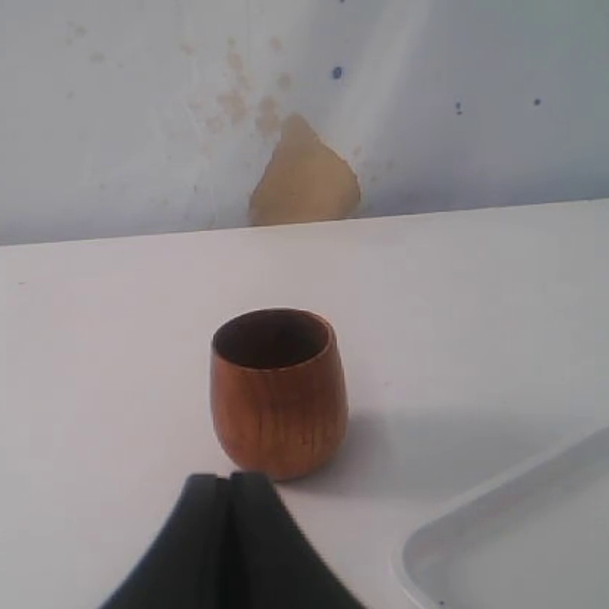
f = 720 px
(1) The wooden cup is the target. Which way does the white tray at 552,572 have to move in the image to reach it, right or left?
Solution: Left
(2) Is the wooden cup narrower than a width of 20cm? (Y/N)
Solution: Y
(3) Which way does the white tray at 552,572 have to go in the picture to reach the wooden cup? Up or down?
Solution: Up
